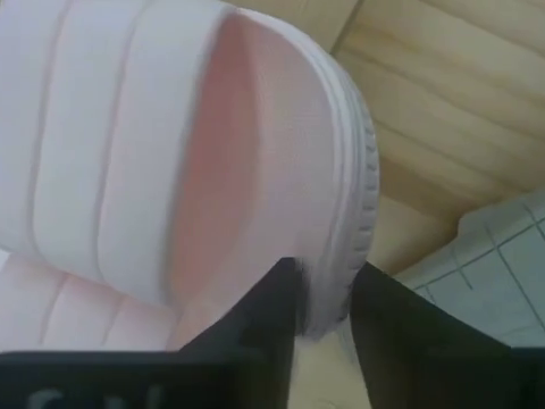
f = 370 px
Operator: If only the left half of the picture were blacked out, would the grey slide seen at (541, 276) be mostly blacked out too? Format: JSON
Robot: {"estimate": "no"}
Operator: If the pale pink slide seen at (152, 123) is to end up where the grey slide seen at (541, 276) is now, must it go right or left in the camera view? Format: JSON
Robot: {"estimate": "right"}
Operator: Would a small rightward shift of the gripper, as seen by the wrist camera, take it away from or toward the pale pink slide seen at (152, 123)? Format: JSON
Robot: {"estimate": "away from"}
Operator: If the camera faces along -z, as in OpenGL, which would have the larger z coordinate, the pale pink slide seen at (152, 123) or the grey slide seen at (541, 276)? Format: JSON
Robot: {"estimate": "the pale pink slide"}
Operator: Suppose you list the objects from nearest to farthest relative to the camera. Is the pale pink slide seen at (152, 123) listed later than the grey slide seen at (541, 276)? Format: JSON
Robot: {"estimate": "no"}
